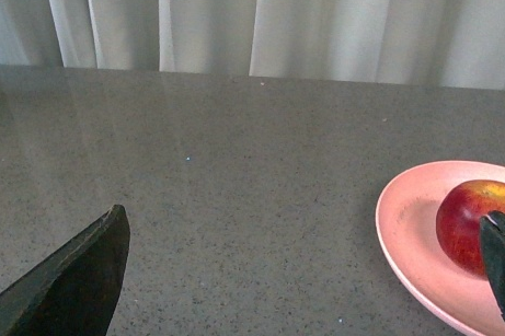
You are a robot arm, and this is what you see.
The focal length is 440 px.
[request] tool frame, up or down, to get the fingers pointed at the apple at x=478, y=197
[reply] down
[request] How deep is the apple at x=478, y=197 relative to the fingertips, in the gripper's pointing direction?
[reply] 20.9 cm
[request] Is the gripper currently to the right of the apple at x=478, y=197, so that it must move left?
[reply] no
